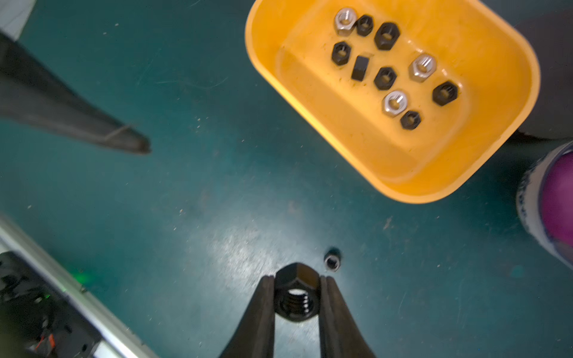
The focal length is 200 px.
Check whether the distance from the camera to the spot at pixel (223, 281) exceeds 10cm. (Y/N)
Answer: Y
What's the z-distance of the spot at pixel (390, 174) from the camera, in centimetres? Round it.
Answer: 23cm
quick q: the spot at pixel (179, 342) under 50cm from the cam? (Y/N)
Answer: Y
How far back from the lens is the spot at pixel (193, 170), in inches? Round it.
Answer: 11in
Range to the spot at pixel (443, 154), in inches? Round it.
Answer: 9in
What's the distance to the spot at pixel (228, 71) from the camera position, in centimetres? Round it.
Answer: 27cm
